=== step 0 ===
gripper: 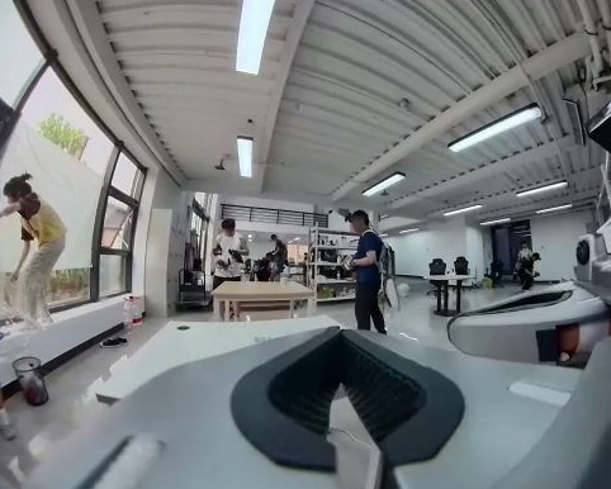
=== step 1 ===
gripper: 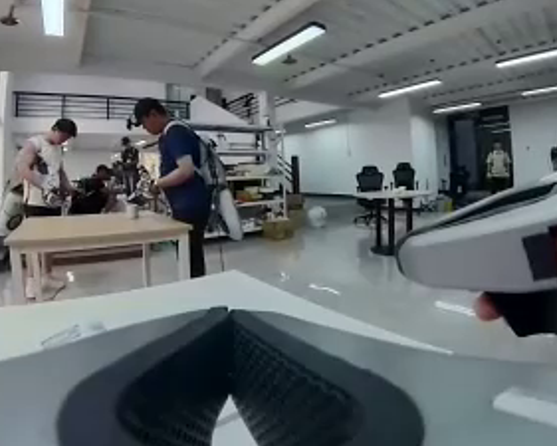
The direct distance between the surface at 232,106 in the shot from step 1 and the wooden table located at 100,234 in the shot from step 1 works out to 5.10 metres.
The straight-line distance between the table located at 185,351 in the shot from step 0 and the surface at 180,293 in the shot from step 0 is 3.70 metres.
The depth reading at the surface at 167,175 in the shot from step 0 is 3.52 metres.
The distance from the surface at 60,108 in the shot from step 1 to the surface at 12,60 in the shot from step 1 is 1.69 metres.
